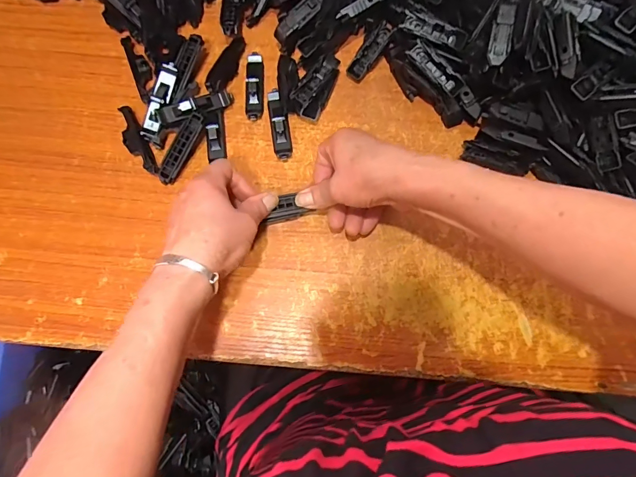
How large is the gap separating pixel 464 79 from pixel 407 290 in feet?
0.735

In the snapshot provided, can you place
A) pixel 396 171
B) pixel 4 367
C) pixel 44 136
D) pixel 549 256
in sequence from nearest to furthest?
pixel 549 256 < pixel 396 171 < pixel 44 136 < pixel 4 367

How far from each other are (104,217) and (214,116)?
151mm

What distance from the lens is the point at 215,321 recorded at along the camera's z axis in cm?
37.2

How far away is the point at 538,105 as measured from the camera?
389 mm

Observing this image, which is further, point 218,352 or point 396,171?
point 218,352

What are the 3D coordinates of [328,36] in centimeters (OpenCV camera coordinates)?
(1.1, -21.0, 40.5)

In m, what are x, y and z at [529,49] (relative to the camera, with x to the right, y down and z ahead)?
(0.198, -0.177, 0.365)

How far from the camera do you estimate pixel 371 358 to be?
0.363m

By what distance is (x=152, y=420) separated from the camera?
0.817 feet

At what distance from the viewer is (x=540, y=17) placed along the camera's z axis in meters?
0.369

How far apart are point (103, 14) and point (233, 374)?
0.430m

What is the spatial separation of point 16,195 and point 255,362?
29.5 centimetres

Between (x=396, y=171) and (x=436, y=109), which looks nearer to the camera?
(x=396, y=171)

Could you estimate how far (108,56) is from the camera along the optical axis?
43.2cm

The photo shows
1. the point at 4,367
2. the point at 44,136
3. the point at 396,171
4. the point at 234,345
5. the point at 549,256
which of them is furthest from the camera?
the point at 4,367

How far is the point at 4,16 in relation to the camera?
1.446 ft

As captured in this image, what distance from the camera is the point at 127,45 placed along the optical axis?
43.4 cm

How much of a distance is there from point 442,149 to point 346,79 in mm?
131

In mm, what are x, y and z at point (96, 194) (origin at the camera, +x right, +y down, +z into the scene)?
(-226, -45, 397)

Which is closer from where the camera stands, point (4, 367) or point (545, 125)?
point (545, 125)

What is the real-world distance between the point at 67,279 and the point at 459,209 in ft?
1.199

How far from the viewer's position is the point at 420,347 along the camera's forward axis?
364 mm
